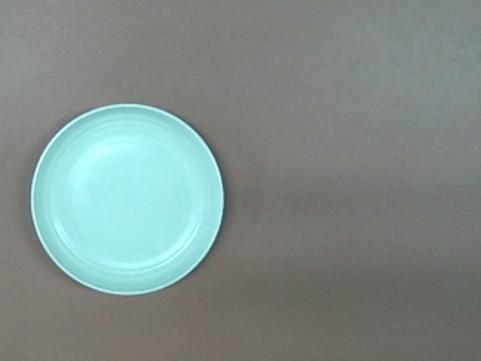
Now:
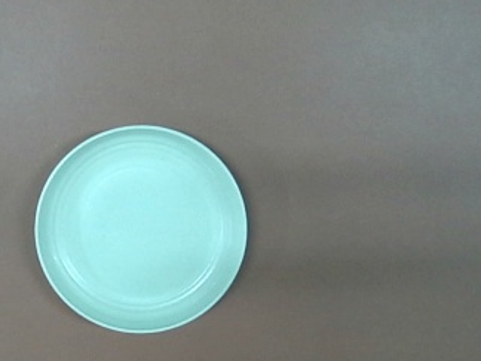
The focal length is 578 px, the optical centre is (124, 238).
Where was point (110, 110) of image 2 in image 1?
[101, 90]
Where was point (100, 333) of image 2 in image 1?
[89, 296]
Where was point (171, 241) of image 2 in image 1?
[155, 211]
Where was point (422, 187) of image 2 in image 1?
[384, 166]
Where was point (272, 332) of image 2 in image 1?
[246, 297]
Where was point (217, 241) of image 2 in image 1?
[197, 212]
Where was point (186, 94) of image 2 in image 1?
[170, 77]
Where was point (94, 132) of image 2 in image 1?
[86, 111]
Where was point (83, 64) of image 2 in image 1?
[78, 48]
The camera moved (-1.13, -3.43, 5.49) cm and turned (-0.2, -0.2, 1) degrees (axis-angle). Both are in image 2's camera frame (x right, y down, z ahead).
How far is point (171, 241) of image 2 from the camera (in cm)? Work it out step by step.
Match in image 1: (155, 211)
Lens distortion: small
Corrected for the turn = (155, 211) rotated by (0.2, 0.2, -1) degrees = (157, 208)
Shift in y = 208 - 241 = -33 px
Pixels from centre = 208 - 238 = -30 px
Depth = (focal length * move down - pixels from centre * move ahead) / shift = (578 * (-3.43) - (-30) * 5.49) / (-33) = (-1982.54 - (-164.7)) / (-33) = -1817.84 / (-33) = 55.1 cm
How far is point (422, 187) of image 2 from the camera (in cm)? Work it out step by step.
Match in image 1: (384, 166)
Lens distortion: small
Corrected for the turn = (384, 166) rotated by (0.2, 0.2, -1) degrees = (385, 159)
Shift in x = 385 - 422 = -37 px
Pixels from centre = 385 - 124 = 261 px
Depth = (focal length * move right - pixels from centre * move ahead) / shift = (578 * (-1.13) - 261 * 5.49) / (-37) = (-653.14 - 1432.89) / (-37) = -2086.03 / (-37) = 56.4 cm
